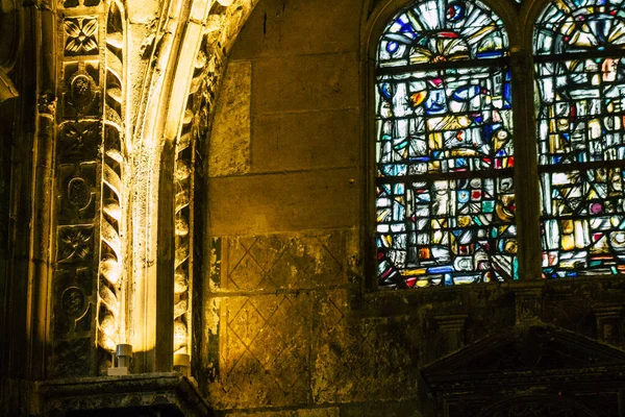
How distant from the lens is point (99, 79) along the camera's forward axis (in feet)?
50.8

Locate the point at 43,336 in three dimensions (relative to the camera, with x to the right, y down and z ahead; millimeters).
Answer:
(-1866, 884, 14820)

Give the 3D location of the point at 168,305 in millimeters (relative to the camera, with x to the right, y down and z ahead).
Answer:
(-1029, 695, 15258)

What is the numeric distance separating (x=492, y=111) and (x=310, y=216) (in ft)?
5.43

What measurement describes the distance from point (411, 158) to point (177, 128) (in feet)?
6.52

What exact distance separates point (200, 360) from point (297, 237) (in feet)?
3.96

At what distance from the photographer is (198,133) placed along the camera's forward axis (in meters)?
16.3

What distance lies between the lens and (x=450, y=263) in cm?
1619

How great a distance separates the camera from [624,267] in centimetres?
1588

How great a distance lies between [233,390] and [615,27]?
4.16 meters

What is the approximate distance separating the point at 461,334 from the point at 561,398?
112 centimetres

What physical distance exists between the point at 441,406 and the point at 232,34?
139 inches

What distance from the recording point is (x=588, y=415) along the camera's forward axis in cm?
1477

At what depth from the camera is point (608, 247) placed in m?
16.0

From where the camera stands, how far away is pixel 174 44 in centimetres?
1566

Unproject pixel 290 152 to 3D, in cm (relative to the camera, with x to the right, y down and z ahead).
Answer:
(-17, -43, 1656)

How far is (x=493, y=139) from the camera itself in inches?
651

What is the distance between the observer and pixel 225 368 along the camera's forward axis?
16.0 metres
